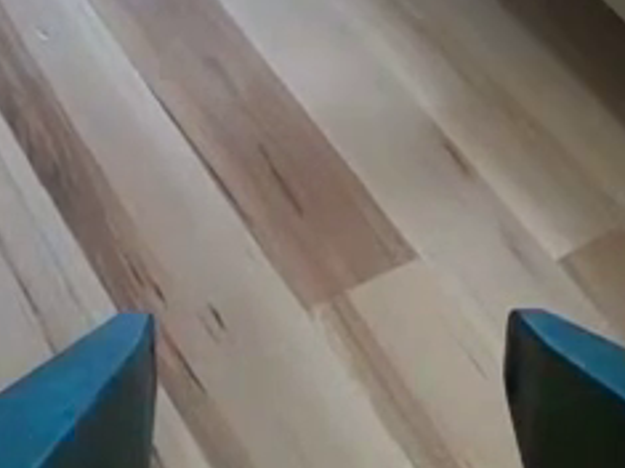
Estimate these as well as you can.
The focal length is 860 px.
- lens-to-spot at column 355, row 176 distance: 26 cm.
- the spot at column 216, row 1 distance from viewpoint: 28 cm.
- the spot at column 22, row 224 depth from viewpoint: 20 cm.
- the spot at column 49, row 107 depth estimate: 23 cm.
